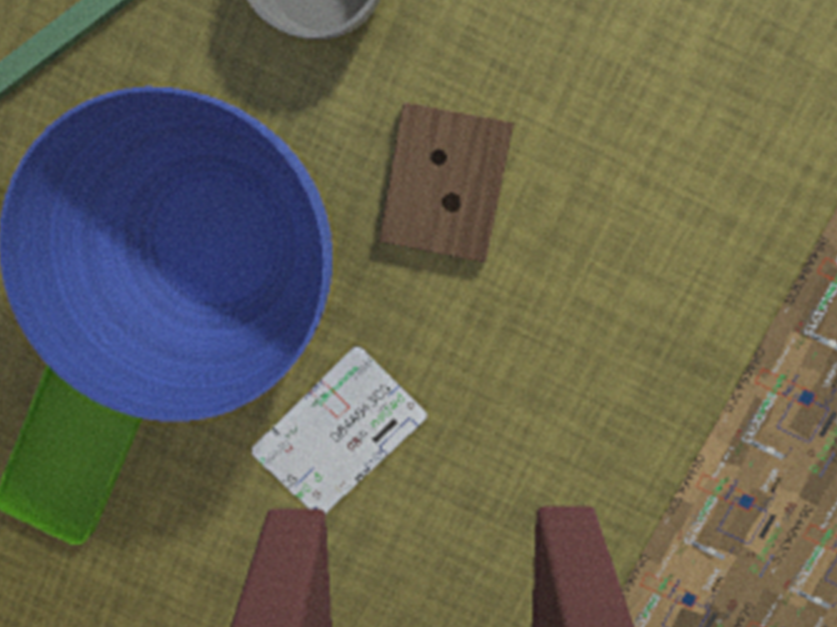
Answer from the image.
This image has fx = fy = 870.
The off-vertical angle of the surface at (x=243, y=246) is 90 deg.
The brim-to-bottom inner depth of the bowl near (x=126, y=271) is 0.076 m.
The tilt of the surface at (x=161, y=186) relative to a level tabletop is 40 deg.
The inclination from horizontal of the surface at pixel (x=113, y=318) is 57 deg.
